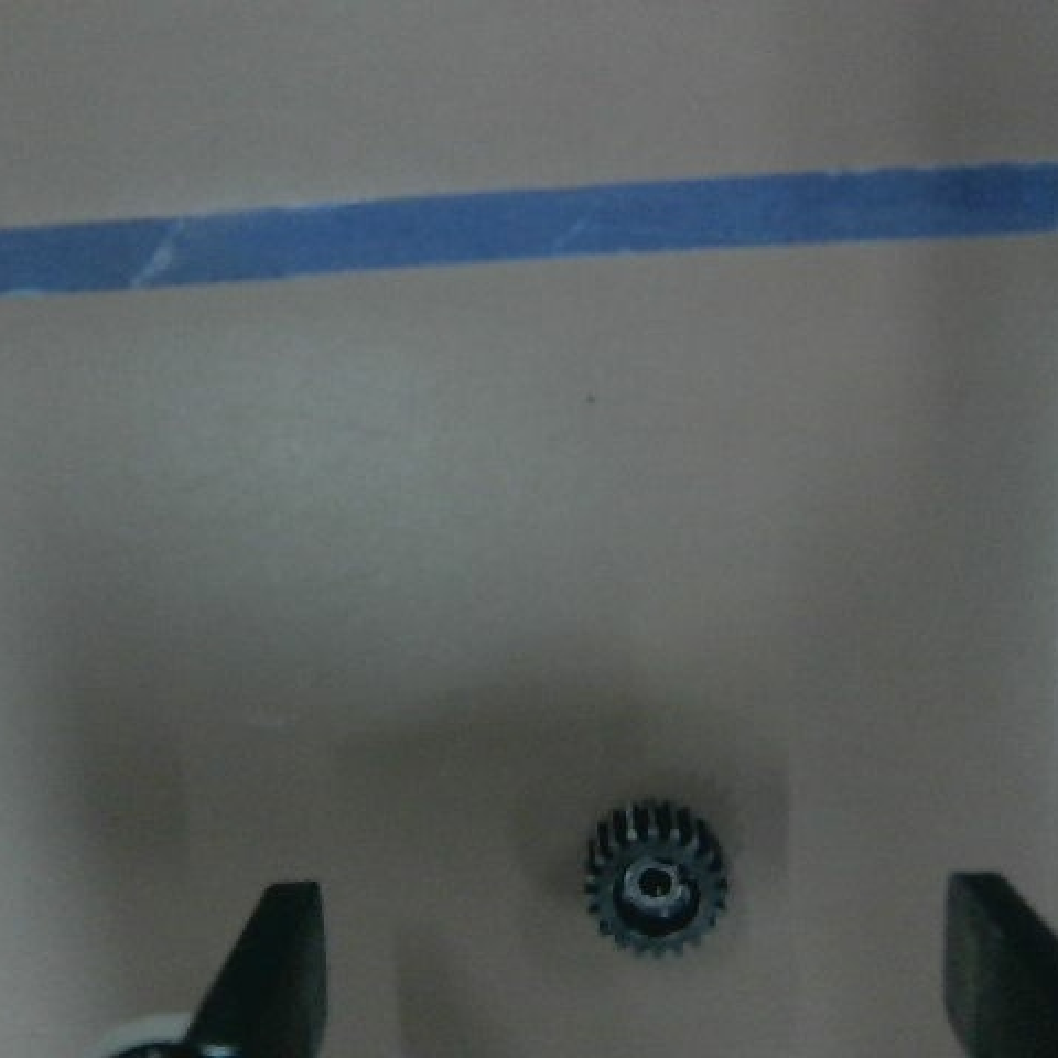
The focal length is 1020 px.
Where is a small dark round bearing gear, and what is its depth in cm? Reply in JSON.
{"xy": [657, 880], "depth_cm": 15.9}
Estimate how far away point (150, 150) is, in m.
0.151
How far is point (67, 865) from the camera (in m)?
0.171
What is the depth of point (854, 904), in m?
0.166
